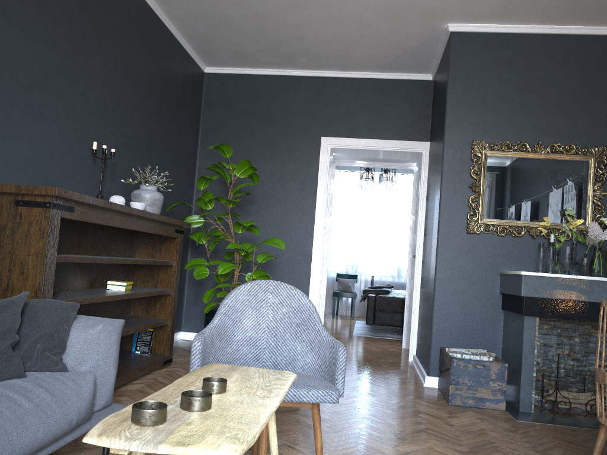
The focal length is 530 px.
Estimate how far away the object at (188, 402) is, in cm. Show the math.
Edges: (130, 420), (226, 385)
True size ≈ 23.9 cm
Size in pixels = √((226 - 130)² + (420 - 385)²) = 102 px
Distance = focal length · true size / size in pixels = 530 · 23.9 / 102 = 124.2 cm
